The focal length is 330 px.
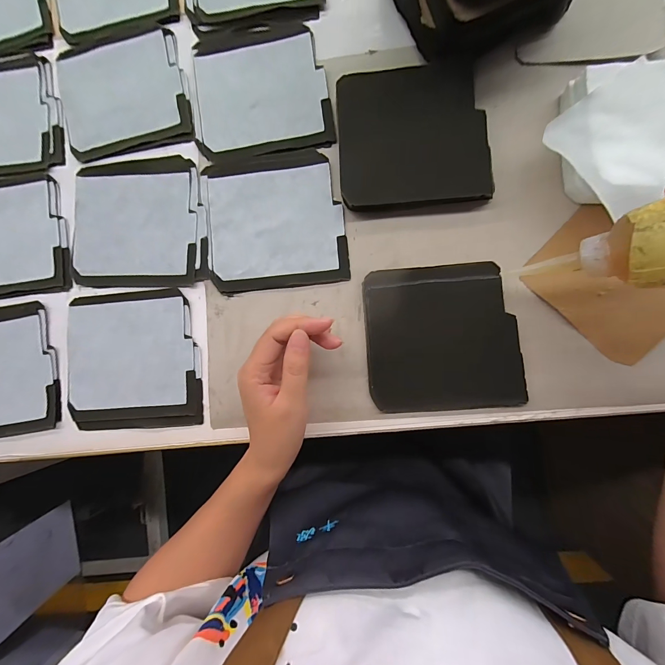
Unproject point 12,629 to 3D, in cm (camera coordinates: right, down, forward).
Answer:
(-51.3, 47.7, 52.6)

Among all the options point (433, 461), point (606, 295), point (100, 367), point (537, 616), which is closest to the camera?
point (537, 616)

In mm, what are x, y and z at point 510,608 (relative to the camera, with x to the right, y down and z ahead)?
(119, 185, 219)

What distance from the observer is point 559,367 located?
29.8cm

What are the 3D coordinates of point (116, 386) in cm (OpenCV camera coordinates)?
(-21.9, 5.5, 33.4)

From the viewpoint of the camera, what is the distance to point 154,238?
341 millimetres

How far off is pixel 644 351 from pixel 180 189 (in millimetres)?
464

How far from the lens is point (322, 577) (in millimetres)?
231

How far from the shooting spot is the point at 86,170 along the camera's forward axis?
0.355 metres

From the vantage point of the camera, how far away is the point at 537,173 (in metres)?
0.312

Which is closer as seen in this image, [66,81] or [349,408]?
[349,408]

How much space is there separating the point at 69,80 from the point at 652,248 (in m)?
0.557

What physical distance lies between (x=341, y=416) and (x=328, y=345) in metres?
0.086

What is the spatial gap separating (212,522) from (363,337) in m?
0.220

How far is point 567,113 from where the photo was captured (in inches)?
10.82

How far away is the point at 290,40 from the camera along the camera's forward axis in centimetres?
33.5

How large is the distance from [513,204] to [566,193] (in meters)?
0.048

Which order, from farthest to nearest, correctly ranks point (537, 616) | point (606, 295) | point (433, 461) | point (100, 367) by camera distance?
1. point (433, 461)
2. point (100, 367)
3. point (606, 295)
4. point (537, 616)

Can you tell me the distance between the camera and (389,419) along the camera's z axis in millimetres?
308

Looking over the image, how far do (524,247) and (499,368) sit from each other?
116 millimetres

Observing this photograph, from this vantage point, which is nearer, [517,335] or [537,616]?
[537,616]

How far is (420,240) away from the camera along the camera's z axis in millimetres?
319

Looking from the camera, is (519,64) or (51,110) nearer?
(519,64)
